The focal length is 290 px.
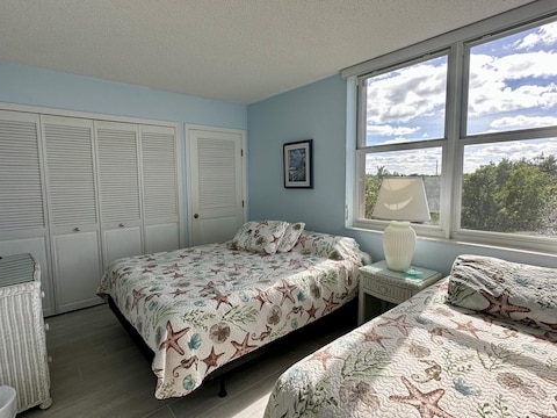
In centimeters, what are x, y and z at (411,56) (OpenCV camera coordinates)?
(108, -126, 249)

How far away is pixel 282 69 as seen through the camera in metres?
2.84

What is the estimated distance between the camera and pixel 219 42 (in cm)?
224

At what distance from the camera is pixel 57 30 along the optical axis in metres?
1.97

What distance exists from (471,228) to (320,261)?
1.19 metres

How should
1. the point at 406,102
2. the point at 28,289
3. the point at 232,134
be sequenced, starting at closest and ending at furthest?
the point at 28,289 → the point at 406,102 → the point at 232,134

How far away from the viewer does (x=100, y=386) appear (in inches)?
73.8

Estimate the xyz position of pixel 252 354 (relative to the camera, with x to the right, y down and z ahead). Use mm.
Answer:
(-181, 965, 1927)

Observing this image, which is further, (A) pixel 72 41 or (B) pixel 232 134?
(B) pixel 232 134

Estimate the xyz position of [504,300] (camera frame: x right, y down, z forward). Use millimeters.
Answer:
(1167, 475, 1604)

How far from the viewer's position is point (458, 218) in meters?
2.41

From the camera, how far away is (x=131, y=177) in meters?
3.21

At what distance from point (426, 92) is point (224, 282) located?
89.2 inches

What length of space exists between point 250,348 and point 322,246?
4.02 feet

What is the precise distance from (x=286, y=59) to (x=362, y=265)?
77.7 inches

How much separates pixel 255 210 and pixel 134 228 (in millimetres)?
1621

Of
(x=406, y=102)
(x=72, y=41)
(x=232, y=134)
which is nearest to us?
(x=72, y=41)

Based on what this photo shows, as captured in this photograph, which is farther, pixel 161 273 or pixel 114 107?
pixel 114 107

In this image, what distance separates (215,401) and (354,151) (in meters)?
2.46

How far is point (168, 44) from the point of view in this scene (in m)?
2.25

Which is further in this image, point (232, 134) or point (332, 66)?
point (232, 134)

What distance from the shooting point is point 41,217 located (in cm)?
270

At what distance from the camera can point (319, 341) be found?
246 cm
